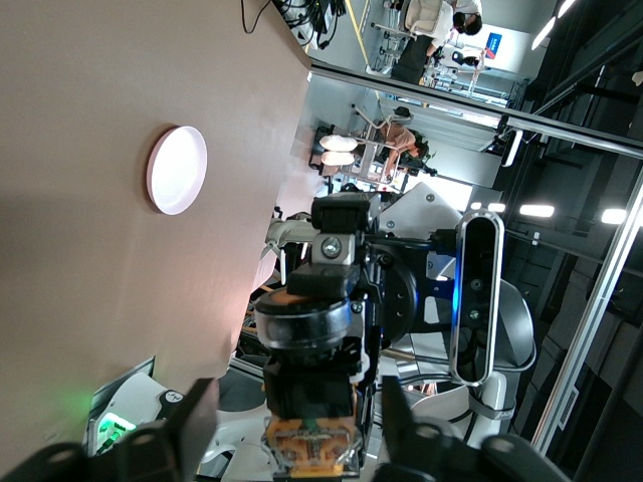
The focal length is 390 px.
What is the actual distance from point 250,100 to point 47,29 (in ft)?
2.026

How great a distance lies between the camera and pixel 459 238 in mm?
271

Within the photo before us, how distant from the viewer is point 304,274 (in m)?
0.205

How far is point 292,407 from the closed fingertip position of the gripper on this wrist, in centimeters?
2.3

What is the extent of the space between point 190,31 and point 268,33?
1.189ft

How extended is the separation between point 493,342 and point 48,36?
61.0 cm

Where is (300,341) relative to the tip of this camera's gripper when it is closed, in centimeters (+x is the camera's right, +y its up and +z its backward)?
(0.0, 1.8, -1.3)

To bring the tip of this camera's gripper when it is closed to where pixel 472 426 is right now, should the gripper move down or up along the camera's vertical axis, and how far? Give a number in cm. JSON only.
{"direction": "down", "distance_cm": 17.4}

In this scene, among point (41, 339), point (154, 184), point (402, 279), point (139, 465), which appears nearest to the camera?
point (139, 465)

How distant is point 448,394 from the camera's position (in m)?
0.554

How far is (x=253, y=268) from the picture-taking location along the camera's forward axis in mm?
1535

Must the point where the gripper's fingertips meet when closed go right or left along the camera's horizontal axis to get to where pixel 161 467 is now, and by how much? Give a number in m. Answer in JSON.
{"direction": "left", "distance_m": 0.029}

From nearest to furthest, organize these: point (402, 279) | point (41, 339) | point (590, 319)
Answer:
point (402, 279) < point (41, 339) < point (590, 319)

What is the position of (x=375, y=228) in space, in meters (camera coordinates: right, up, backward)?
(0.040, 0.013, -0.309)

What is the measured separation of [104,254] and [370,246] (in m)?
0.603

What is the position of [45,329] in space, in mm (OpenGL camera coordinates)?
(-451, -137, -624)

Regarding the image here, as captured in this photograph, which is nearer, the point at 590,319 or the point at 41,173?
the point at 41,173

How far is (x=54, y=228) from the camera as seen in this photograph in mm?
580

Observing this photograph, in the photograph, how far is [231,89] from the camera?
956mm

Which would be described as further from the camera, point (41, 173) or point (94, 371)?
point (94, 371)

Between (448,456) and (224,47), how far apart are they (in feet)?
3.102

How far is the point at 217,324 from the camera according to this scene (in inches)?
53.08

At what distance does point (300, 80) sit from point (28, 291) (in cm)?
111.5

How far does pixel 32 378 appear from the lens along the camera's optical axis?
24.76 inches

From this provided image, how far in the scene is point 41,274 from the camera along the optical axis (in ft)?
1.920

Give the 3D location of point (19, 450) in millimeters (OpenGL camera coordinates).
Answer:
(-513, -345, -652)
